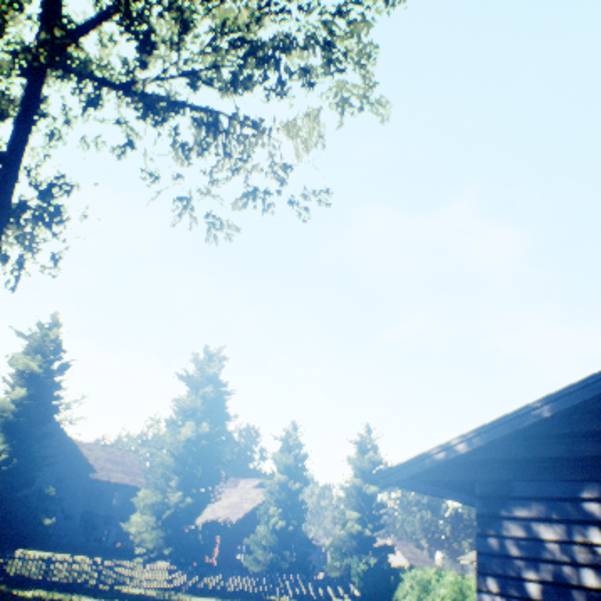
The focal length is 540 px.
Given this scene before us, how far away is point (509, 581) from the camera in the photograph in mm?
6424

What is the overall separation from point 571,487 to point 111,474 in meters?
62.0

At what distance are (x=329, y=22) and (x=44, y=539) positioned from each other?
24.5m

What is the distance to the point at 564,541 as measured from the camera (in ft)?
20.2

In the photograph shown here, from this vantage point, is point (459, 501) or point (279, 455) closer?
point (459, 501)

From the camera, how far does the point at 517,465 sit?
6.94 meters

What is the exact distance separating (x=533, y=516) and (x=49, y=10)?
46.2 feet

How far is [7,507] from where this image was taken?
2294cm

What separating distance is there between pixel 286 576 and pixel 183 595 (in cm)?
886

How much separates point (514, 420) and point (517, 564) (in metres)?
1.78

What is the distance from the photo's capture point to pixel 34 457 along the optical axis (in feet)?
80.8

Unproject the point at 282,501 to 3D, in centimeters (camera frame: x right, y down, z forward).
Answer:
(-120, 1329, 3391)

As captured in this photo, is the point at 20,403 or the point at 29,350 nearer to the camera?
the point at 20,403

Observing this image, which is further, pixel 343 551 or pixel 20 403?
pixel 343 551

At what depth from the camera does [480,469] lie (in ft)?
24.0

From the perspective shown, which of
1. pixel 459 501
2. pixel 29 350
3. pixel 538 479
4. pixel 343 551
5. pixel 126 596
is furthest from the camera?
pixel 343 551

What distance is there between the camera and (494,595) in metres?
6.49

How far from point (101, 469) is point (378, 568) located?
38.7 meters

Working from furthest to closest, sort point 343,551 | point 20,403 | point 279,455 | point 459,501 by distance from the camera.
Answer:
point 343,551, point 279,455, point 20,403, point 459,501

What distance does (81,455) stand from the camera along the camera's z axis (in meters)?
47.7

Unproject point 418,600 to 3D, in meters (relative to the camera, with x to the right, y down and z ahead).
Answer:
(6.87, 17.65, 30.01)

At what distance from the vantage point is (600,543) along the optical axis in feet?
19.3

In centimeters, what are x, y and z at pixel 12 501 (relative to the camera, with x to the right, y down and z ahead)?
(-1346, 948, 2382)
